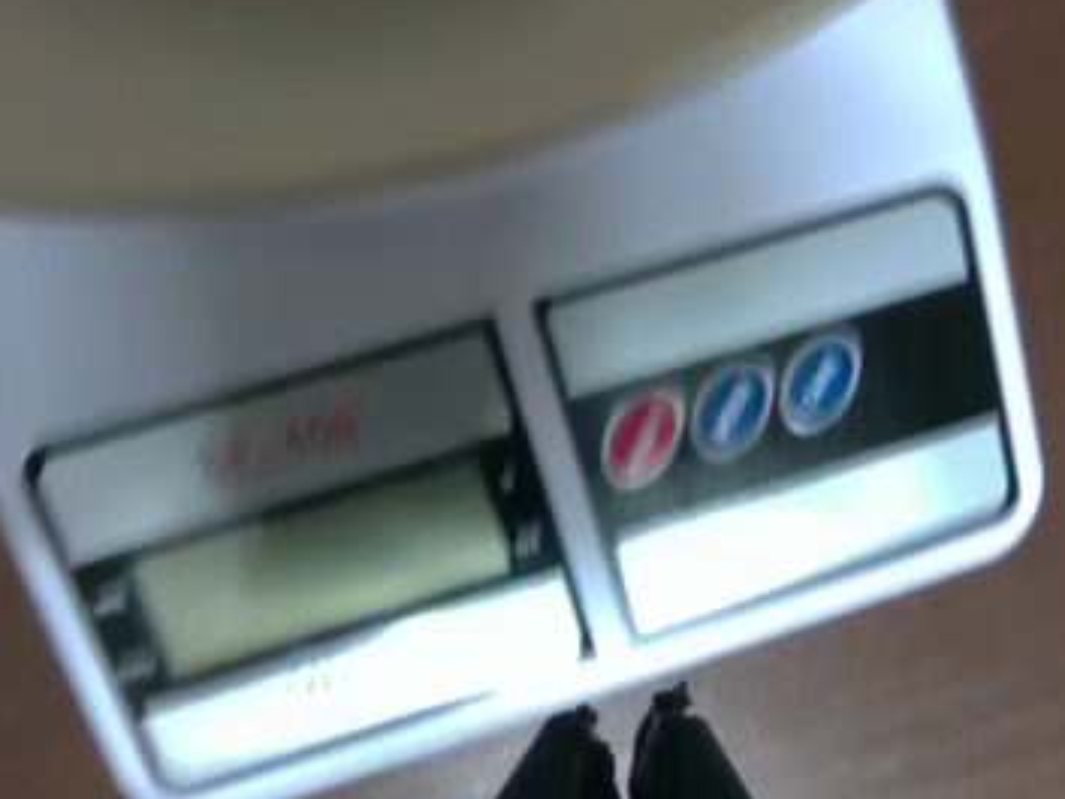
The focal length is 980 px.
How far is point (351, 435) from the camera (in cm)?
14.0
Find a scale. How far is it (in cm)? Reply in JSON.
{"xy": [454, 447], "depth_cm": 14.3}
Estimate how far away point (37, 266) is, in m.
0.13
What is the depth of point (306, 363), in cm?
13.7
